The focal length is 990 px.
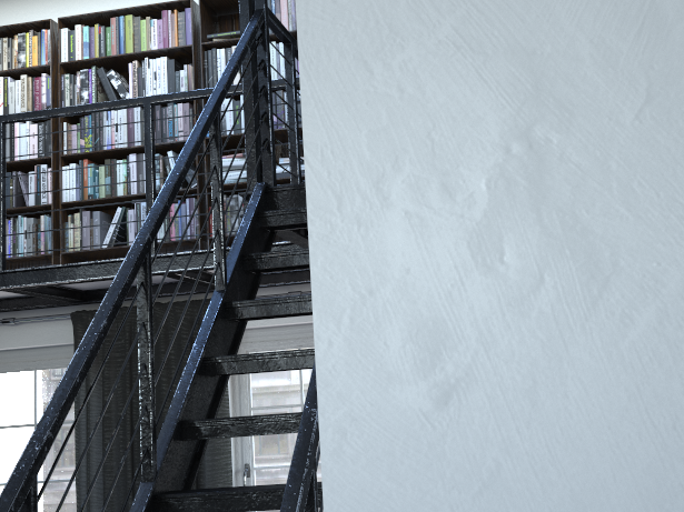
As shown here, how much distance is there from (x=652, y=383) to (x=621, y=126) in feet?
0.76

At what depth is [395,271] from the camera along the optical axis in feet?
2.97

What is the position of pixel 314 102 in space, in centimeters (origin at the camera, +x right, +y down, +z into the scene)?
(-3, -15, 95)

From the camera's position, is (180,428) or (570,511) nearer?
(570,511)

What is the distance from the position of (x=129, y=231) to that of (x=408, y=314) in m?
5.04

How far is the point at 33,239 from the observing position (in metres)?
5.90

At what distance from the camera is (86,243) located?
19.1 feet

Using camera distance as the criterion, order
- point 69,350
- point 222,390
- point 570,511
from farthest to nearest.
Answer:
1. point 69,350
2. point 222,390
3. point 570,511

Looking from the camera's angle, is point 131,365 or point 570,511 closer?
point 570,511

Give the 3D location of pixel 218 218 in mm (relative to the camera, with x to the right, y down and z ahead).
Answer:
(-385, -120, 3122)

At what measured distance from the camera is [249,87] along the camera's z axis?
375 centimetres

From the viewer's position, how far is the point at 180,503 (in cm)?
249

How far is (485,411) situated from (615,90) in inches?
12.3

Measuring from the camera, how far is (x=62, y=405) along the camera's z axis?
210cm

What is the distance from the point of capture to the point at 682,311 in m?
0.84

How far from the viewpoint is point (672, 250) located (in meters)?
0.85

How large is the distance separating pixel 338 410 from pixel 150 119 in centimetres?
438

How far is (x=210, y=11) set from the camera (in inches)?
236

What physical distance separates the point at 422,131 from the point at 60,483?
569 centimetres

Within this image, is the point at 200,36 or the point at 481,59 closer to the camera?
the point at 481,59

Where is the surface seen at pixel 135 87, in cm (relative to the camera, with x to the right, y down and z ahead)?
(-122, -100, 589)

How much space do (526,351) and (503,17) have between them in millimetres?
313

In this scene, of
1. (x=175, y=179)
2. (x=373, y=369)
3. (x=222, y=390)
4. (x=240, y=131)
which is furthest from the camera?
(x=240, y=131)
